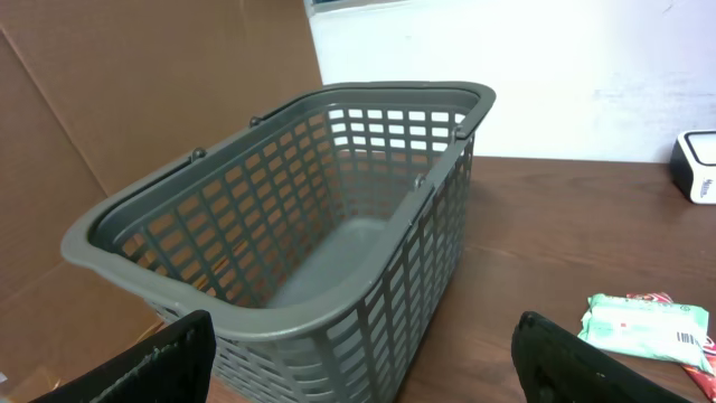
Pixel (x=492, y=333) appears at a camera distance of 48.0 centimeters.
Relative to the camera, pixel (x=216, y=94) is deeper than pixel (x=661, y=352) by 23.8 centimeters.
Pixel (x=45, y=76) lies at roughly 41.2 centimeters from the camera.
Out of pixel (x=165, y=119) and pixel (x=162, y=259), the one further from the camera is pixel (x=165, y=119).
